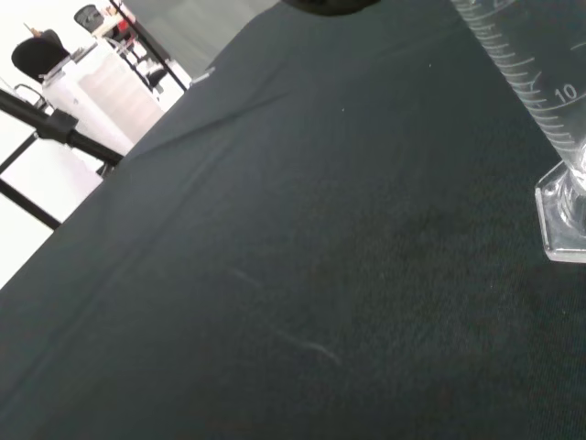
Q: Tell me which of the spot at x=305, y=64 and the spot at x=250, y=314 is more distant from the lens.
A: the spot at x=305, y=64
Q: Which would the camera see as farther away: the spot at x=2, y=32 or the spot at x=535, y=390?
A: the spot at x=2, y=32
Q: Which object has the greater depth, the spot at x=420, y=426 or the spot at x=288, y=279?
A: the spot at x=288, y=279
